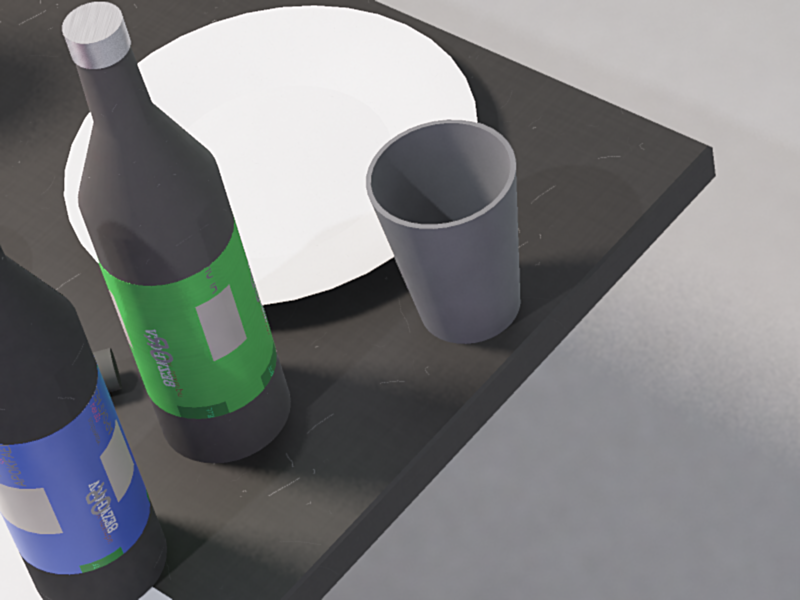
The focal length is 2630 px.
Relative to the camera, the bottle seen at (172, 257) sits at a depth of one hundred thirty-six centimetres.
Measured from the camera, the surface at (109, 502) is one hundred thirty-seven centimetres away.
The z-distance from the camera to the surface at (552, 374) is two hundred sixty-two centimetres.
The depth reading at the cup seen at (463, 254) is one hundred forty-four centimetres.
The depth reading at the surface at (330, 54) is one hundred sixty-eight centimetres.
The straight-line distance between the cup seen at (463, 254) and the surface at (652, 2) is one hundred fifty-seven centimetres.
